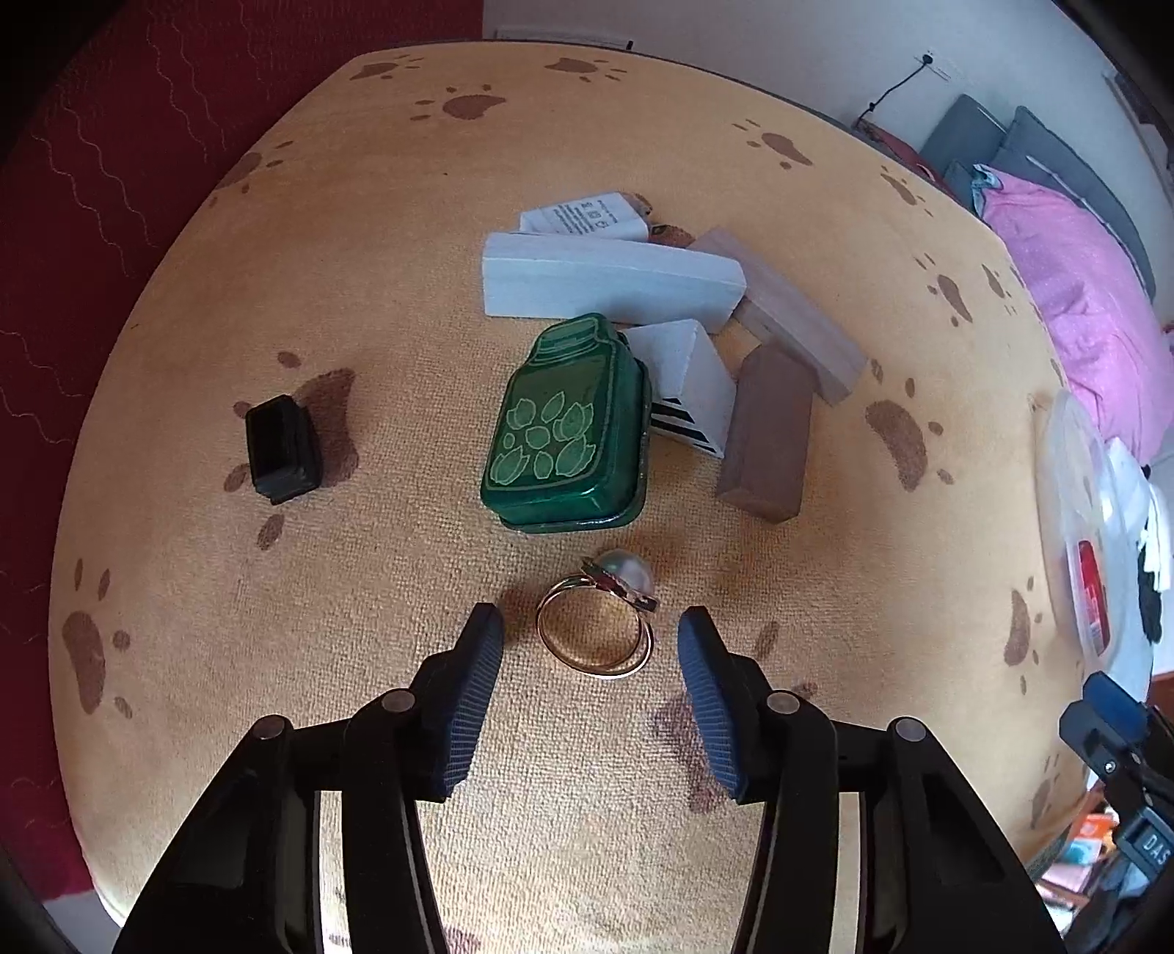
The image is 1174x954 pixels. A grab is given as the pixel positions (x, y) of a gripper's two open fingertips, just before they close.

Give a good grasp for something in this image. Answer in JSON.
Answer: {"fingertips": [[244, 476], [348, 438]]}

